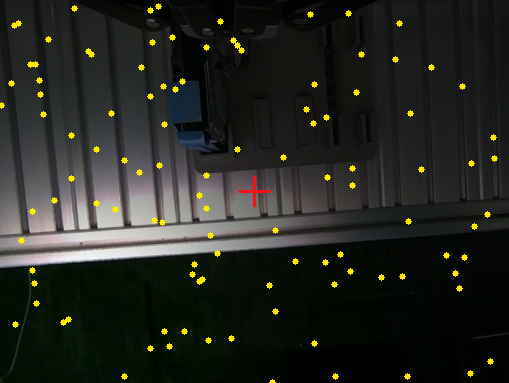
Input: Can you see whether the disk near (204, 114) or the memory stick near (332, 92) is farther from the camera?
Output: Probably the memory stick.
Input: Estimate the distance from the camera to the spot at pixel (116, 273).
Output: Around 114.0cm.
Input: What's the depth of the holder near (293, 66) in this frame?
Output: 35.3cm, roughly.
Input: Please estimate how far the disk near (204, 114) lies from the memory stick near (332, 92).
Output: Roughly 18.2cm.
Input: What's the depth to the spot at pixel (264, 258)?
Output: About 114.3cm.
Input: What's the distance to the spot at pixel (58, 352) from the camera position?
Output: Roughly 116.3cm from the viewpoint.
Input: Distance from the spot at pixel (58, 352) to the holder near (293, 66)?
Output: 135.4cm
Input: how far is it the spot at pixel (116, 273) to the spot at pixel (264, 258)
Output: About 54.4cm apart.
